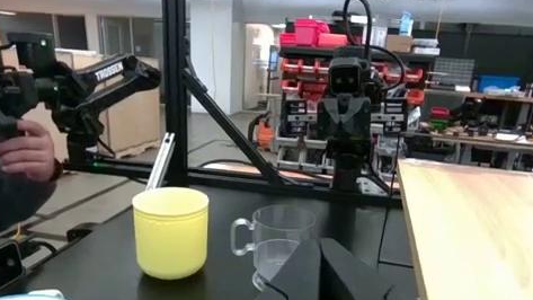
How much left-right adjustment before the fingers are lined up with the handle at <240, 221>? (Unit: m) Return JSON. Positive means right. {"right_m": -0.059}
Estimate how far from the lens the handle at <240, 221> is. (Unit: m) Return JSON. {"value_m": 0.418}
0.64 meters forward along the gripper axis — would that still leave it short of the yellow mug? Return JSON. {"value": false}
